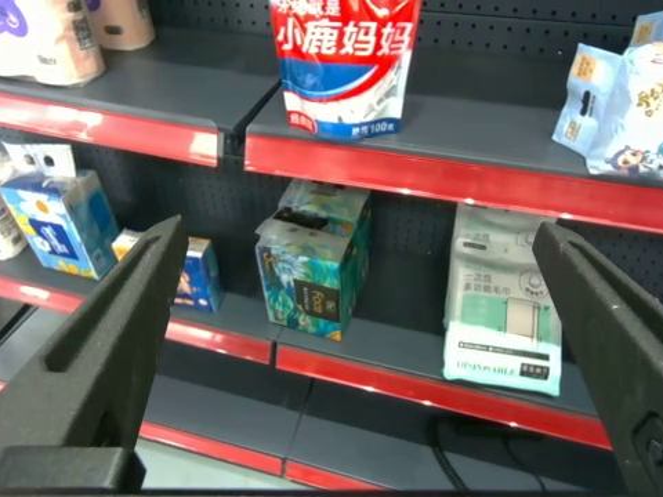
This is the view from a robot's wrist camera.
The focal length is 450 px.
Q1. What is the distance between the camera and pixel (257, 381)?
A1. 106.2 cm

Q2. In this picture, how far from the camera is pixel (173, 119)?
A2. 50.5 cm

Q3. Is pixel (383, 148) or is pixel (438, 391) the farther one from the camera?
A3. pixel (438, 391)

Q4. Work out how far pixel (257, 381) is from pixel (294, 116).
A4. 73.5 cm

